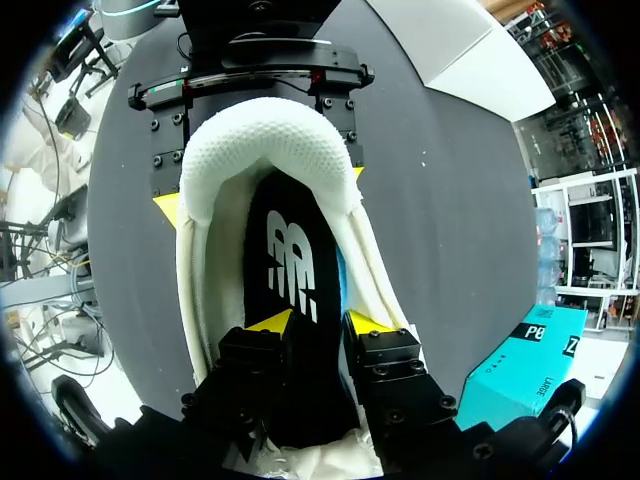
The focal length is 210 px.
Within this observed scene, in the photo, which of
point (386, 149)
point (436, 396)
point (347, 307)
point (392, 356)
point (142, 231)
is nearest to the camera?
point (436, 396)

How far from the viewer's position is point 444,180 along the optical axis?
0.643ft

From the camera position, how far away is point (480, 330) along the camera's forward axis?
0.678 ft

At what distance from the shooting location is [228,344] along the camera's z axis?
70 mm

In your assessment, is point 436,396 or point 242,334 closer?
point 436,396

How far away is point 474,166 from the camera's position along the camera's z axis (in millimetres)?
214

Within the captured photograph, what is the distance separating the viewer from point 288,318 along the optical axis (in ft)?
0.32

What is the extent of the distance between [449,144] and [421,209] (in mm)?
104

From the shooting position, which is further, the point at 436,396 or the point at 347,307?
the point at 347,307

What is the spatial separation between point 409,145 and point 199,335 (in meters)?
0.22

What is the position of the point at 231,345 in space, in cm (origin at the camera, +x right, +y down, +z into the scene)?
(-3.5, 4.3, 7.0)

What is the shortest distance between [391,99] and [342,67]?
13.1 cm

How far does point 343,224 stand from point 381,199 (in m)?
0.11

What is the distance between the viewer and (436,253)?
18.7 centimetres

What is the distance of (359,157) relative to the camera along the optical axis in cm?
11.5

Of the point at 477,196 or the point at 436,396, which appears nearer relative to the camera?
the point at 436,396

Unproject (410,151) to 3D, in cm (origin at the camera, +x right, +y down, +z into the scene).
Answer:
(8.9, -8.4, 18.6)

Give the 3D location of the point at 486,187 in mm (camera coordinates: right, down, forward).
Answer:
(224, -66, 218)

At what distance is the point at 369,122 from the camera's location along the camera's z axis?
0.581ft

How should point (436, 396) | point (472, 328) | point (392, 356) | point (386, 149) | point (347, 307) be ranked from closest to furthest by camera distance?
point (436, 396)
point (392, 356)
point (347, 307)
point (386, 149)
point (472, 328)

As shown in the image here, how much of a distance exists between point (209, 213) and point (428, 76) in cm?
29.3

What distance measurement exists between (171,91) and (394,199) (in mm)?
184

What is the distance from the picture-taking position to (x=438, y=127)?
0.660 ft
